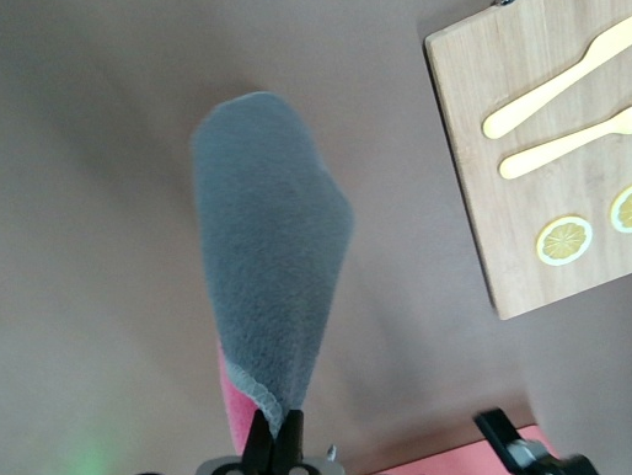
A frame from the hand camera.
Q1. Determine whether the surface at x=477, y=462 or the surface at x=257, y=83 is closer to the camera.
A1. surface at x=257, y=83

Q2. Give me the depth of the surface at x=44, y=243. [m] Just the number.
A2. 0.452

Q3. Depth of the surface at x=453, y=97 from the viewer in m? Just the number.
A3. 0.411

